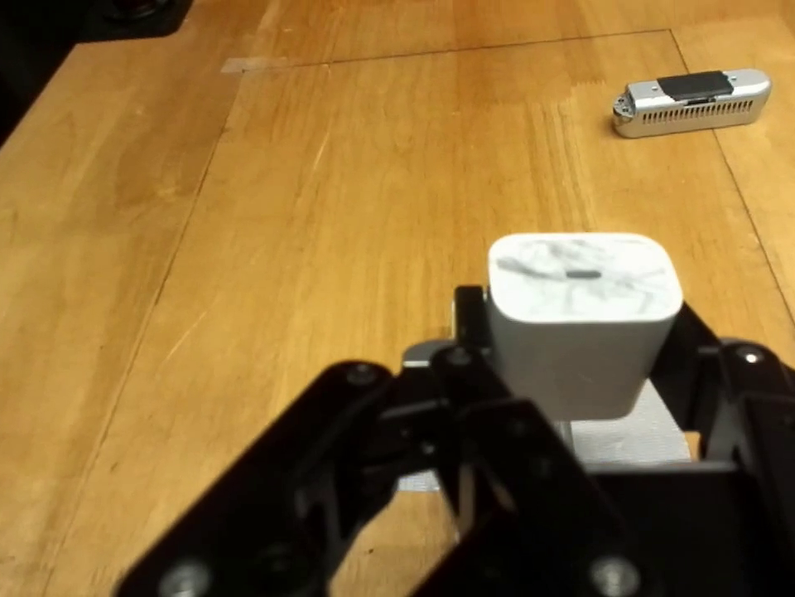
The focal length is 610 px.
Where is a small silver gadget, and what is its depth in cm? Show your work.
Location: (703, 100)
Opposite edges: (613, 111), (769, 92)
Size in the image = √((769 − 613)² + (111 − 92)²) = 157 px
Real size ≈ 8.8 cm
Depth = focal length × real size / size in the image = 610 × 8.8 / 157 = 34.2 cm
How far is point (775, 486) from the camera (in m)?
0.086
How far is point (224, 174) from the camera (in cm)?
37.2
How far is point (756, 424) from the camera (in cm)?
10.0
